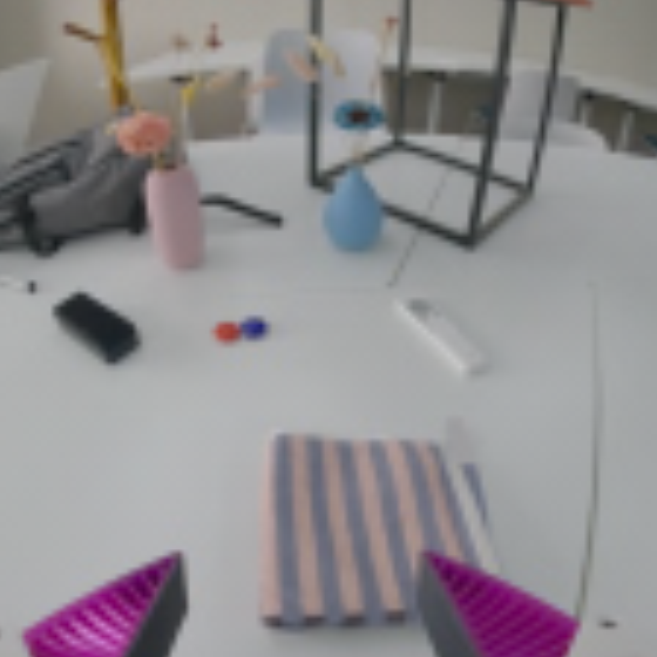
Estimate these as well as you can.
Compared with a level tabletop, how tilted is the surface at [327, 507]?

3°

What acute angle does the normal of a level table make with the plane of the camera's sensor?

40°

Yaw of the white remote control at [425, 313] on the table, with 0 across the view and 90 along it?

60°

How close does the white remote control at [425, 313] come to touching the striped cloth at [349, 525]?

11.8 centimetres

